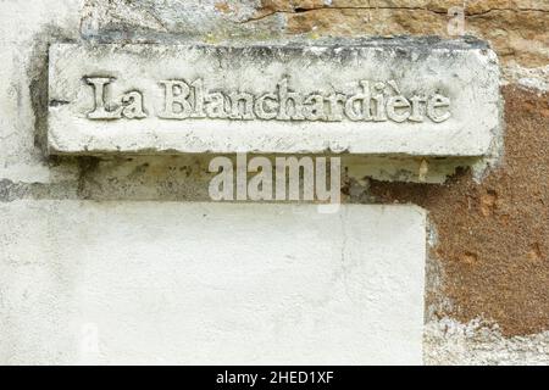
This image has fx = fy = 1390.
What depth does the camera see the point at (x=249, y=258) at? [metres]
Answer: 1.43 m.
How far from the camera would you say the stone plaque near (x=275, y=98) is? [metres]
Answer: 1.38 m.
What's the range from the camera to the point at (x=107, y=327)? [metres]
Answer: 1.43 m.
